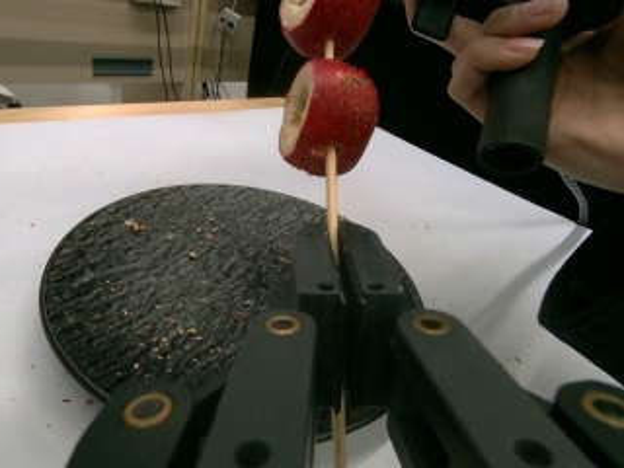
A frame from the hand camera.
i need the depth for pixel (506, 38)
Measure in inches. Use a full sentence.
The camera is separated from pixel (506, 38) by 6.7 in.
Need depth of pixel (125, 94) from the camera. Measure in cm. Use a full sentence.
The z-distance from the camera to pixel (125, 94) is 147.9 cm.
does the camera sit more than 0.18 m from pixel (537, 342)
yep
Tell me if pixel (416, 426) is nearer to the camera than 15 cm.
yep
